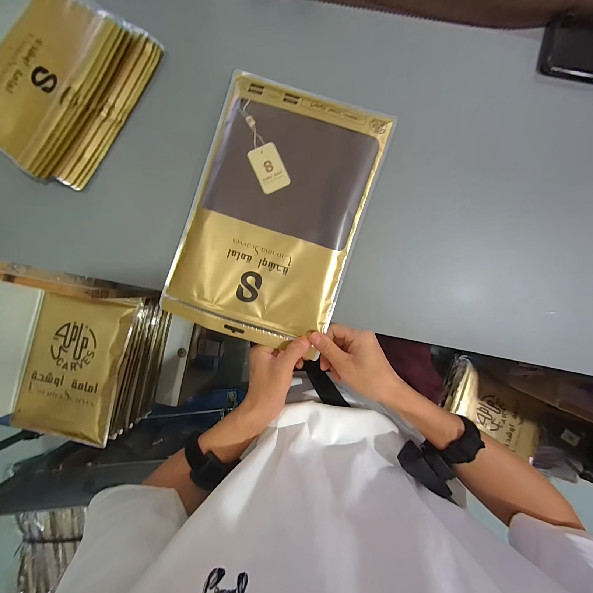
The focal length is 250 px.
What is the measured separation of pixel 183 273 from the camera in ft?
1.20

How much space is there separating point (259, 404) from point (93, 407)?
497mm

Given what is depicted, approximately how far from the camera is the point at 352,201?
352 mm

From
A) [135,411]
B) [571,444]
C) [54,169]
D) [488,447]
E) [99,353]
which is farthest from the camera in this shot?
[571,444]

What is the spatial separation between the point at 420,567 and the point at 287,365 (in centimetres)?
21.4

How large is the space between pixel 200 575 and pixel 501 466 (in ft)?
1.07

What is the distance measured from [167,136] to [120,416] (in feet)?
2.06

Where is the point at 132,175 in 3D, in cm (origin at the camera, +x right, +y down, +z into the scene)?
(-26.0, -19.1, 39.9)

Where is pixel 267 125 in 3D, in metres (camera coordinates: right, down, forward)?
(-0.040, -0.241, 0.356)

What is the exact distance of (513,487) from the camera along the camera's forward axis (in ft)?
0.94

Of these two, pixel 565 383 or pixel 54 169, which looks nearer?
pixel 54 169

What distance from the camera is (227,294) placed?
13.82 inches

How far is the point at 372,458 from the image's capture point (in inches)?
13.32

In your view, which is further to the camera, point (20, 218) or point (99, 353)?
point (99, 353)

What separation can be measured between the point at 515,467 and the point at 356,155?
434mm

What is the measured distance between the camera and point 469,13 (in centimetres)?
37.7

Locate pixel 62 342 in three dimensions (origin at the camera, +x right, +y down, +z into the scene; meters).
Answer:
(-0.547, 0.108, 0.591)

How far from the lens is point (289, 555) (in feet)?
0.67

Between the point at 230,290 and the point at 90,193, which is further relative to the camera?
the point at 90,193

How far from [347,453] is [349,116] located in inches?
18.25

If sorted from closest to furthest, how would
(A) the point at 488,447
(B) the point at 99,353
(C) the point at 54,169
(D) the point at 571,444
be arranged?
(A) the point at 488,447, (C) the point at 54,169, (B) the point at 99,353, (D) the point at 571,444

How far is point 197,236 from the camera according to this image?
36.3 centimetres

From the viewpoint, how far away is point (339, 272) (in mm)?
356
